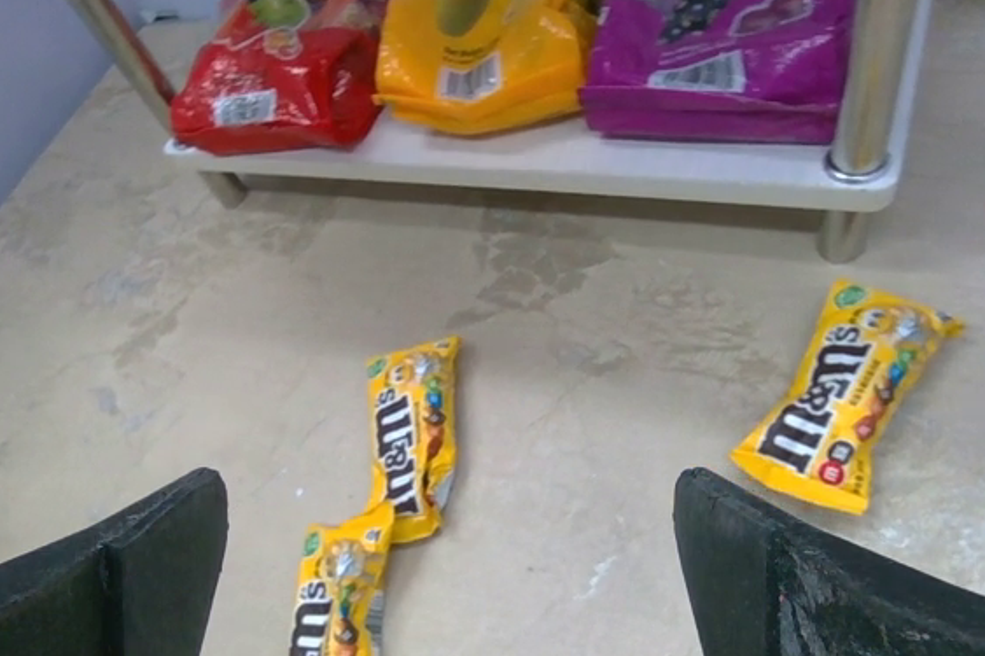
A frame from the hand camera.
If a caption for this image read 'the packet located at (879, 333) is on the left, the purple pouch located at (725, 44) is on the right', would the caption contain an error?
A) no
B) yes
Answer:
B) yes
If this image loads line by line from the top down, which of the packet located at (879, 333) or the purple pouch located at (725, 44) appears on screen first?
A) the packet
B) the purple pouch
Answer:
B) the purple pouch
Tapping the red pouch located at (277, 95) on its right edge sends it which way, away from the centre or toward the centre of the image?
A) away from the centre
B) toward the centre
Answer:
A) away from the centre
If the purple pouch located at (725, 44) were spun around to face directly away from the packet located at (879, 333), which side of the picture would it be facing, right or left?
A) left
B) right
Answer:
A) left
